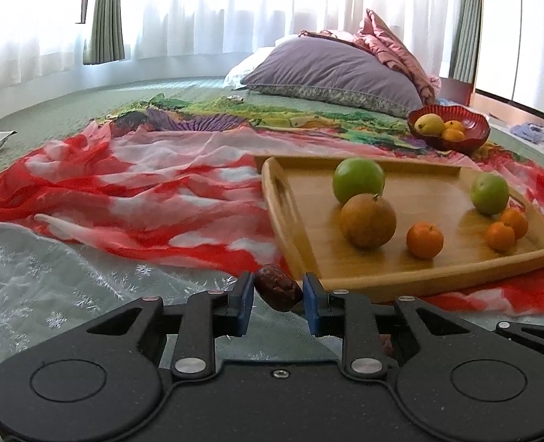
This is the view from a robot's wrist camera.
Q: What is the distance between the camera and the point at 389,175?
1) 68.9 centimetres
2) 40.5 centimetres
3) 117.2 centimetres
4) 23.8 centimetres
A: 2)
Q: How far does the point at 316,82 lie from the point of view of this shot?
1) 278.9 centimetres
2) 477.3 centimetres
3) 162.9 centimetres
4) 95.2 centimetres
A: 4)
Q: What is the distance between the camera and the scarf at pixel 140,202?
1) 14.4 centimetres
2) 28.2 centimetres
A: 2)
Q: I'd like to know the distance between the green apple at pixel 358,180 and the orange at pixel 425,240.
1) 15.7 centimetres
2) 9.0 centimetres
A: 2)
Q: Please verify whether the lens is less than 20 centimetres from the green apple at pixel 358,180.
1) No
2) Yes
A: 1)
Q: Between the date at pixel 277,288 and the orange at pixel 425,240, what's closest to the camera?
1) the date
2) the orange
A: 1)
